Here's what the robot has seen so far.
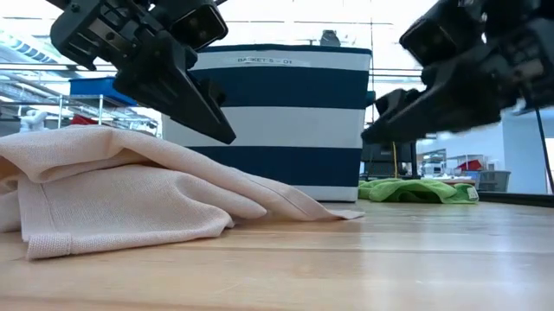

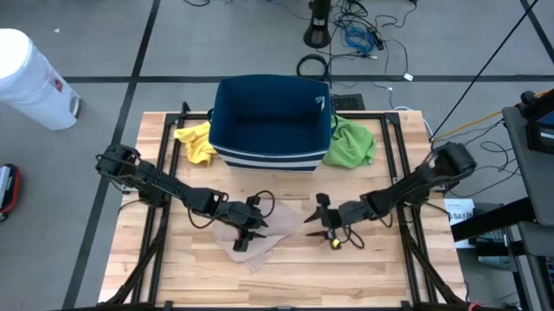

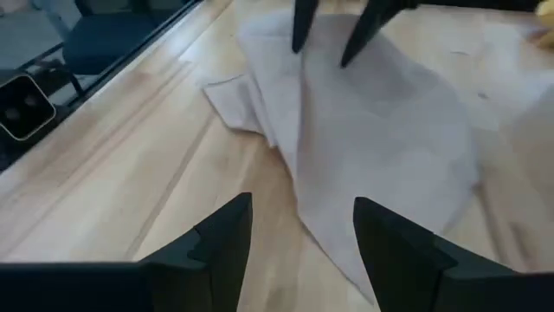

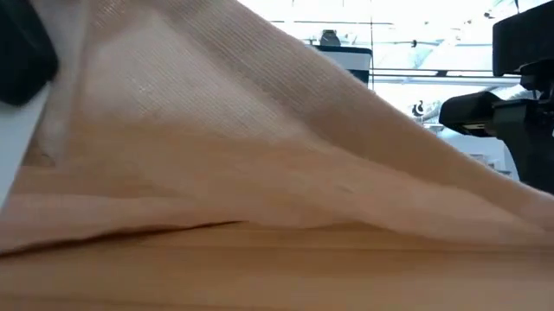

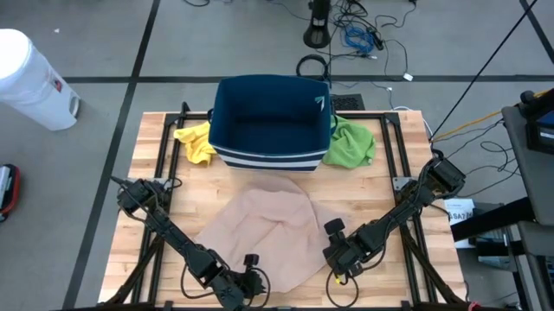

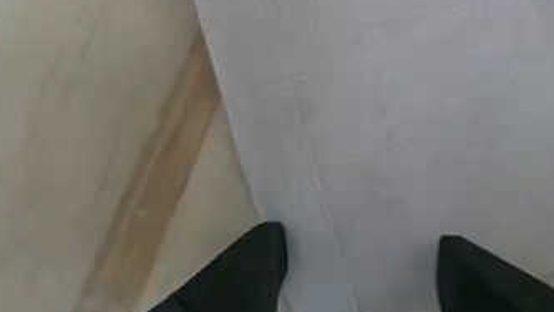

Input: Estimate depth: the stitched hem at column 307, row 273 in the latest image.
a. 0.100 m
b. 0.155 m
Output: a
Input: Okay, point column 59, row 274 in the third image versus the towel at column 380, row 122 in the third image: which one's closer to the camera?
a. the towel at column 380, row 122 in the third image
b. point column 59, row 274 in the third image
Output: b
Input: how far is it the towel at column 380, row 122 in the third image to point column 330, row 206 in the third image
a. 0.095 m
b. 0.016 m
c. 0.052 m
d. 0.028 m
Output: a
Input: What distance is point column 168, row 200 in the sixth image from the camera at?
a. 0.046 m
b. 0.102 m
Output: b
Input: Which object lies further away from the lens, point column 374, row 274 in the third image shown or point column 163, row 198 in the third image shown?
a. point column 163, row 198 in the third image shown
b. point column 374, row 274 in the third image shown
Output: a
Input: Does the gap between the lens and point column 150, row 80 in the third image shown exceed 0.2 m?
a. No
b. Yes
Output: b
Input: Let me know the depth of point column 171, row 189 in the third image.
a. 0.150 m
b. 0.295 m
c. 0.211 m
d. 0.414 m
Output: c
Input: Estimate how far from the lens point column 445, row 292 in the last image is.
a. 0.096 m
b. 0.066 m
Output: a
